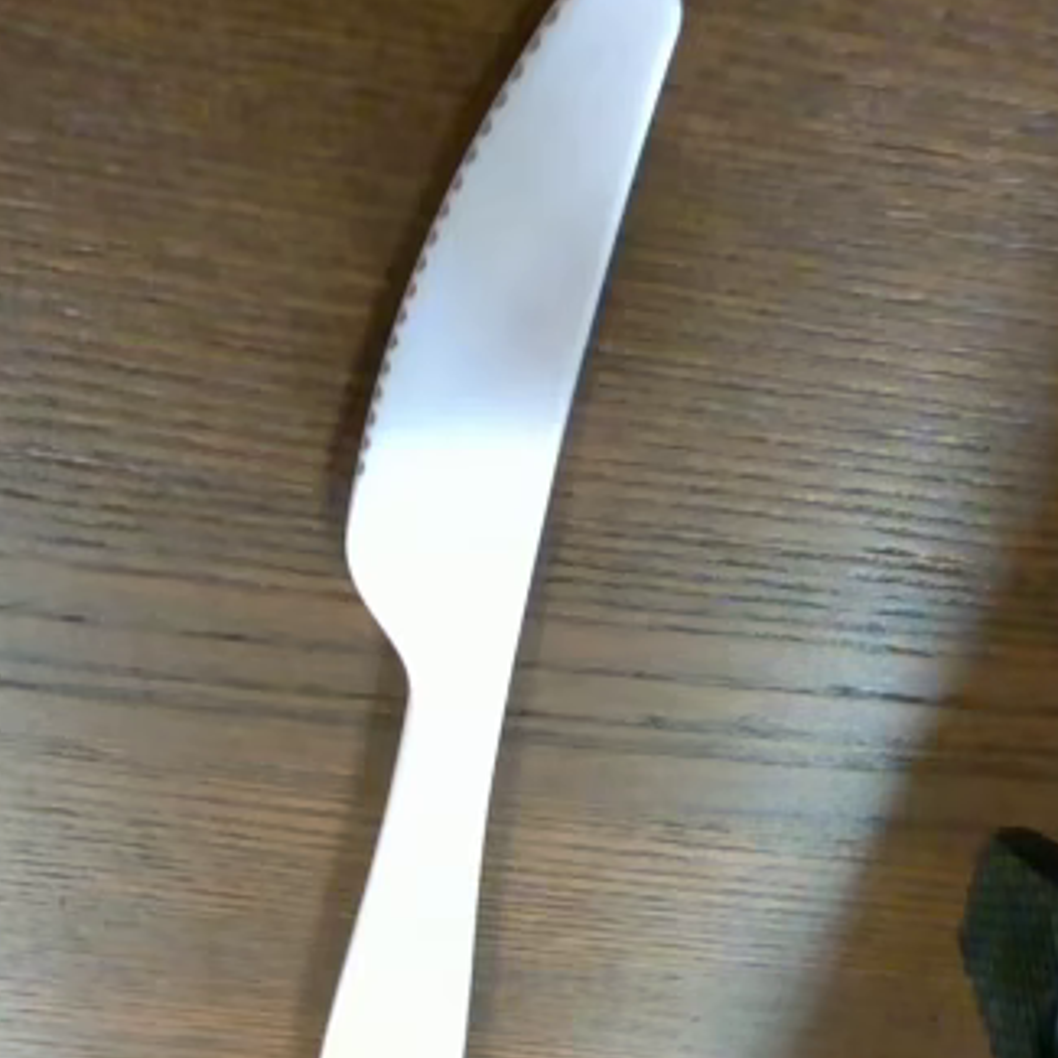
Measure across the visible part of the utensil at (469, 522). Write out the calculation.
Real size: about 2.2 cm
Edges: (352, 498), (540, 537)
Apparent size = sqrt((540 - 352)^2 + (537 - 498)^2) = 192 px
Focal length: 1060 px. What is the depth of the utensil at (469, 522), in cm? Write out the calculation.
Distance from the camera = focal length * real size / apparent size = 1060 * 2.2 / 192 = 12.1 cm
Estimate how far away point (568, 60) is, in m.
0.102
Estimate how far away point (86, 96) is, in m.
0.104
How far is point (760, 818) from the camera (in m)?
0.147
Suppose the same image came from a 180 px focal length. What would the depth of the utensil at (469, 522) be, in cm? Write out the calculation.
Distance from the camera = focal length * real size / apparent size = 180 * 2.2 / 192 = 2.1 cm
